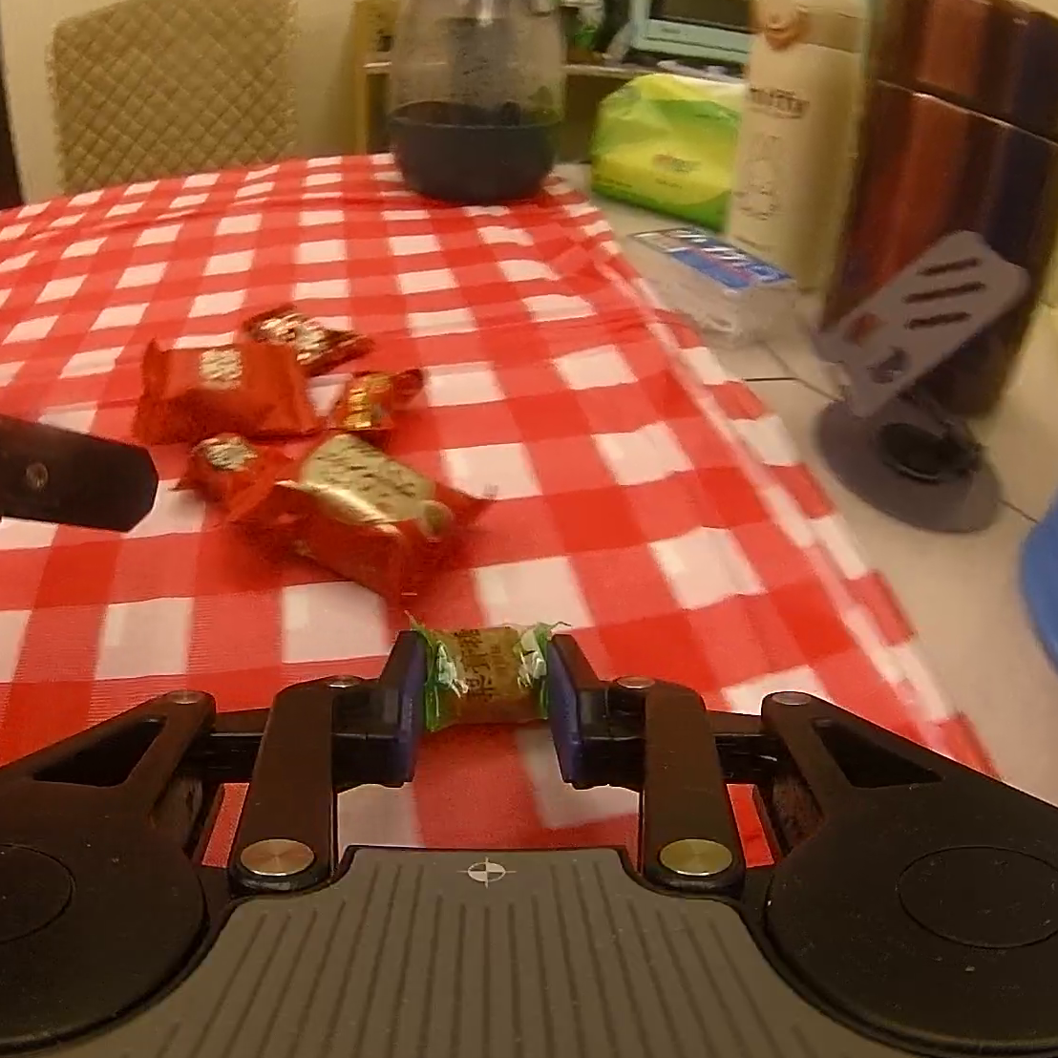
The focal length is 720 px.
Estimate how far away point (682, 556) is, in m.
0.21
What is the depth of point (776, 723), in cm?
8.2
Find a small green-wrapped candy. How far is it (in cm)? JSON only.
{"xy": [487, 671], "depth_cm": 14.5}
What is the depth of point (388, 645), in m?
0.18
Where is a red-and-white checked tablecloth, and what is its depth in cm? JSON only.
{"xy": [582, 431], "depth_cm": 26.0}
